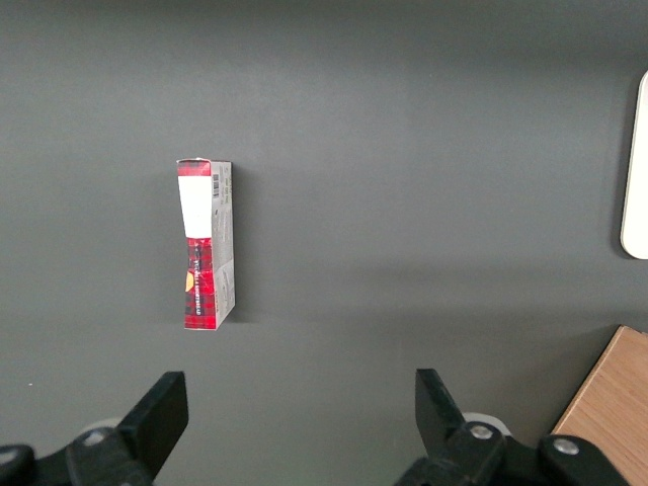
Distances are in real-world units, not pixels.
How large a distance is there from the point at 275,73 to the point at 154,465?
0.492 m

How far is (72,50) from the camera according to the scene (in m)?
0.504

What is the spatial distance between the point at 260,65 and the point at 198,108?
0.099 meters

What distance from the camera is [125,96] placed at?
514 millimetres

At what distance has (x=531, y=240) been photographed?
0.552 meters

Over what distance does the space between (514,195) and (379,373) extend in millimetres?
321

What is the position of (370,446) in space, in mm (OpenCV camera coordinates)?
(68, 310, 613)

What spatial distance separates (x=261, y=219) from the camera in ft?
1.791

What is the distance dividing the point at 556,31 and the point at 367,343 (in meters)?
0.488

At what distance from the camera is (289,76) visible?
20.10 inches

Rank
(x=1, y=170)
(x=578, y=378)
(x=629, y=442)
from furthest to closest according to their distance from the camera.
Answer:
(x=578, y=378) > (x=629, y=442) > (x=1, y=170)

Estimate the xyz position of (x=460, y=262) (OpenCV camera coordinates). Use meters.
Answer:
(0.190, 0.021, 0.558)

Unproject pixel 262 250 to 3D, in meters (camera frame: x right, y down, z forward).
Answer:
(-0.090, 0.003, 0.554)

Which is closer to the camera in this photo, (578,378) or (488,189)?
(488,189)

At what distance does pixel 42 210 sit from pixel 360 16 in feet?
1.649

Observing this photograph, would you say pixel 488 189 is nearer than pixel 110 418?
Yes

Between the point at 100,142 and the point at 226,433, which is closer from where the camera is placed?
the point at 100,142

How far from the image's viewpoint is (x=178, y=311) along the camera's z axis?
57.6cm

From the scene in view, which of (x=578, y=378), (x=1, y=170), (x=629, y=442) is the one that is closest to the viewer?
(x=1, y=170)

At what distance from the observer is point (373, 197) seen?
541mm

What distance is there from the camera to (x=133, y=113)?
518mm

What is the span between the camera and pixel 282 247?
1.817 feet

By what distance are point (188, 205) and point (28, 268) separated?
301mm
